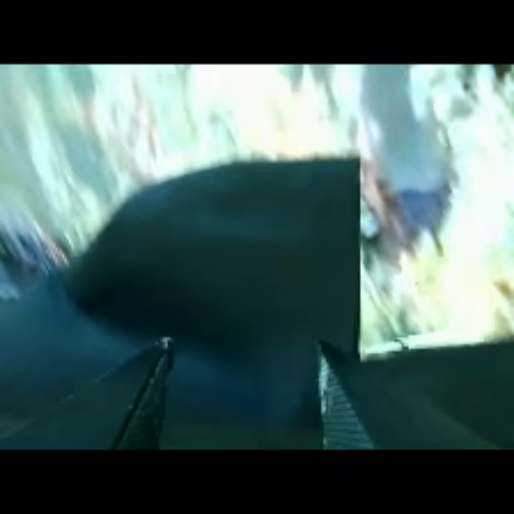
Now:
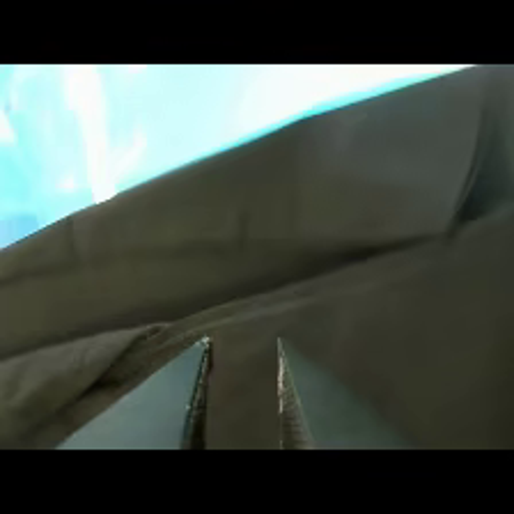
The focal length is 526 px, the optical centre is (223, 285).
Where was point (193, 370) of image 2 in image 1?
on the gripper
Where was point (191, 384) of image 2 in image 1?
on the gripper
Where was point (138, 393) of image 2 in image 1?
on the gripper
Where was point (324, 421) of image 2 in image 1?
on the gripper
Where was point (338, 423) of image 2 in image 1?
on the gripper
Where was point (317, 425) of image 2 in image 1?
on the gripper
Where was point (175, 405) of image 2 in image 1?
on the gripper
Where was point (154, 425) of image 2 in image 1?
on the gripper
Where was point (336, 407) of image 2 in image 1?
on the gripper
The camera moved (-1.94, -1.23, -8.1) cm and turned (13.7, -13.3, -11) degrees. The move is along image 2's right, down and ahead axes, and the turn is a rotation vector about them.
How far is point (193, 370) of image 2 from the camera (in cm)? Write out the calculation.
Same point in image 1: it moves with the camera, so can't triangulate
Estimated depth ≈ 14.0 cm
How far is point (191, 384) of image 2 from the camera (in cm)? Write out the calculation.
Same point in image 1: it moves with the camera, so can't triangulate
Estimated depth ≈ 13.3 cm
